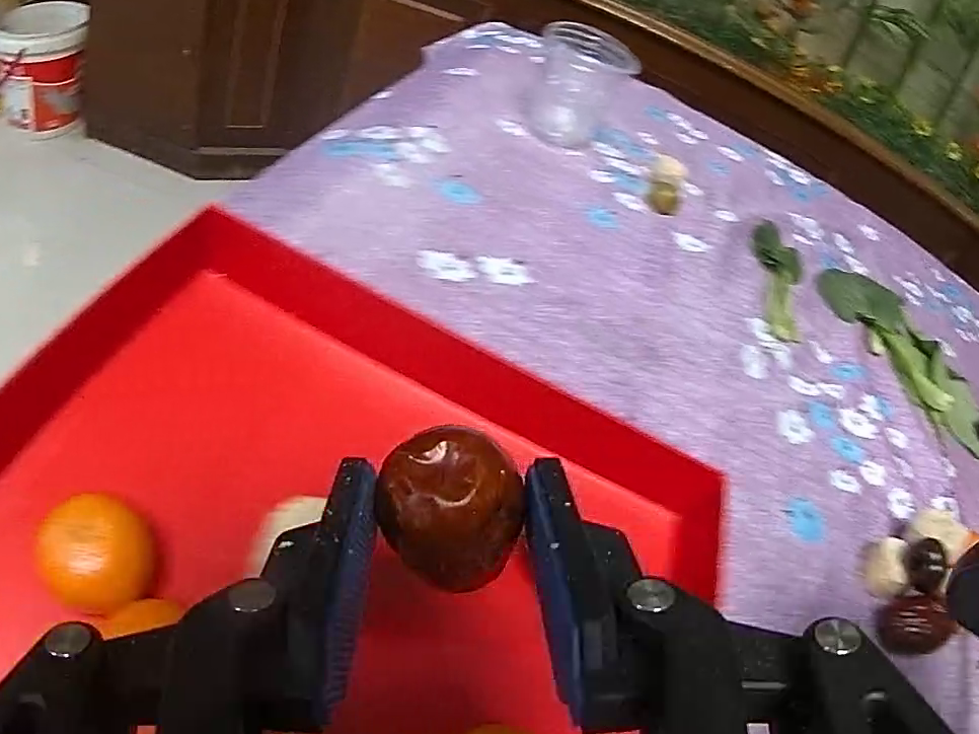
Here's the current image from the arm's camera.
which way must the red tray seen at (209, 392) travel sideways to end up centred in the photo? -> right
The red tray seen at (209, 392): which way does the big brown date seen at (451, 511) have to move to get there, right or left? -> left
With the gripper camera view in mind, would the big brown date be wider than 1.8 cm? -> Yes.
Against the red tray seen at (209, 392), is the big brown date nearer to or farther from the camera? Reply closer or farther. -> closer
